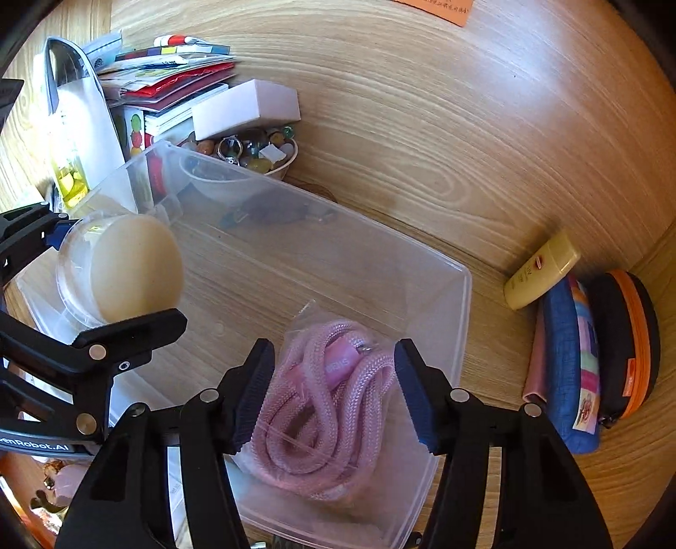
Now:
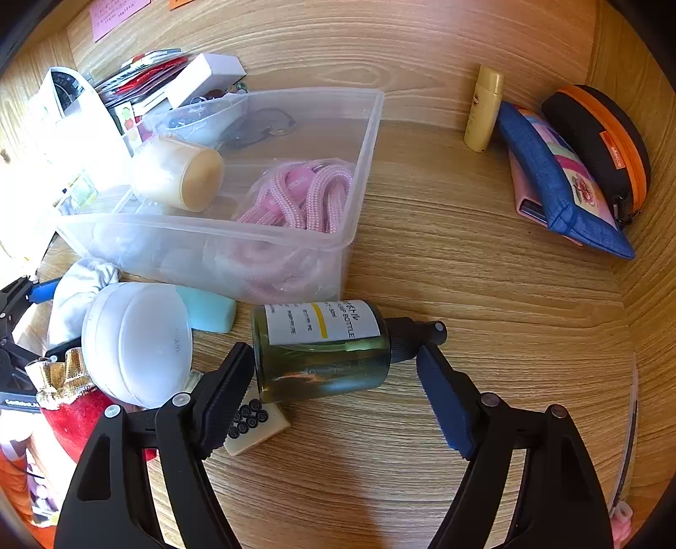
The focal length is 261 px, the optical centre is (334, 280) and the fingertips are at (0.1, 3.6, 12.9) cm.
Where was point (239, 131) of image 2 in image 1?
[270, 201]
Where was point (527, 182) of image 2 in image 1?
[544, 377]
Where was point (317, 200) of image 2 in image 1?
[357, 403]
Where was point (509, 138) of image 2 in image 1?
[550, 320]
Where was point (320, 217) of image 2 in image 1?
[356, 425]
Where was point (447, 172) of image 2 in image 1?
[479, 343]
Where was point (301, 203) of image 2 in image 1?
[336, 392]
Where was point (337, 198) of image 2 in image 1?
[376, 396]
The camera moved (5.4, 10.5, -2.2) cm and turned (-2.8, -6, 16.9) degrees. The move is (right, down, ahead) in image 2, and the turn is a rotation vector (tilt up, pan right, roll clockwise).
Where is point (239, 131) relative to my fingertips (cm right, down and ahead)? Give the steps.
Same point in image 1: (270, 201)
Lens distortion: too large to triangulate
Depth ~ 21.3 cm
Right of the camera ~ -9.3 cm
Down from the camera ~ -14.6 cm
Offset = (right, down, depth) - fingertips = (-9.3, -14.6, 21.3) - (0.1, 3.6, 12.9) = (-9.4, -18.2, 8.4) cm
Between the fingers? no
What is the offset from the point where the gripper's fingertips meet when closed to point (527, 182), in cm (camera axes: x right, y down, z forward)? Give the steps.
Same point in image 1: (544, 377)
Lens distortion: too large to triangulate
Depth ~ 17.2 cm
Right of the camera ~ 17.1 cm
Down from the camera ~ -8.7 cm
Offset = (right, down, depth) - fingertips = (17.1, -8.7, 17.2) - (0.1, 3.6, 12.9) = (17.0, -12.3, 4.3) cm
Between the fingers? no
